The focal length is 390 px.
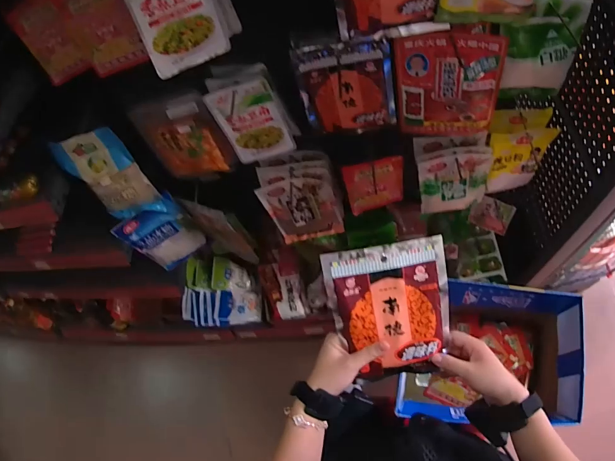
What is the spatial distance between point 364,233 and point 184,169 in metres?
0.483

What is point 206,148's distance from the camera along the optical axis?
2.042 feet

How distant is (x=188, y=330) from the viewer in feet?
4.378

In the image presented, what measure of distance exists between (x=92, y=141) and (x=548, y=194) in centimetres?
101.5

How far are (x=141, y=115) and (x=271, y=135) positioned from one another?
0.728 ft

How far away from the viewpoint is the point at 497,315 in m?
0.785

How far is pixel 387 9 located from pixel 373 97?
0.195 meters

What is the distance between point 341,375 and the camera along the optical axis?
1.404ft

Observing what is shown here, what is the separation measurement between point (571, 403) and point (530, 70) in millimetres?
583

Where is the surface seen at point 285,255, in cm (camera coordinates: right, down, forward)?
(-7.3, 8.2, 125.8)

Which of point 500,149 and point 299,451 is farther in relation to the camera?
point 500,149

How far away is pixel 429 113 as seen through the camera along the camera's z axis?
0.572 meters

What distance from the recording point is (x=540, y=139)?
2.103ft

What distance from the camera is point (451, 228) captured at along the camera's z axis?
113.5 centimetres

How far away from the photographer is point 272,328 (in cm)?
124.2

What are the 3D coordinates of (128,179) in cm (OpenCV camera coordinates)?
(-31.9, -8.1, 62.9)

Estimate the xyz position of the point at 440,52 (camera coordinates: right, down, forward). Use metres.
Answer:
(0.174, -0.241, 0.463)

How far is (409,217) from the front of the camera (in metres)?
1.218

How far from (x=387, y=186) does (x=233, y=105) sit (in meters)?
0.372
